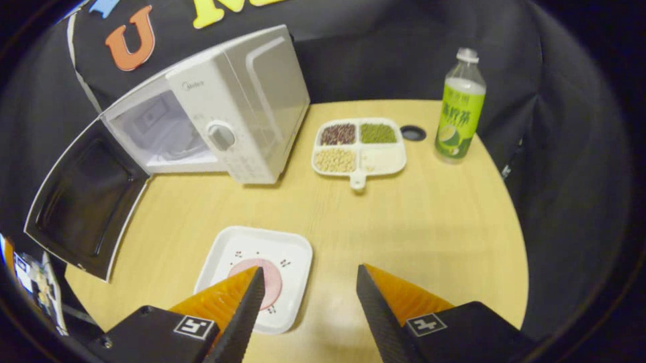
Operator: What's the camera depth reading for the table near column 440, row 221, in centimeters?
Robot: 25.2
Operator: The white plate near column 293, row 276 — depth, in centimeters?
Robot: 22.9
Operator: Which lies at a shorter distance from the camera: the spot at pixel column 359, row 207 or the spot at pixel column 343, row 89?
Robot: spot at pixel column 359, row 207
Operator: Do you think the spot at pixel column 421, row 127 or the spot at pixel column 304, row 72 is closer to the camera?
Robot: spot at pixel column 421, row 127
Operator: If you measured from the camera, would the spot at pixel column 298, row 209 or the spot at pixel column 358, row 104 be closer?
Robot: spot at pixel column 298, row 209
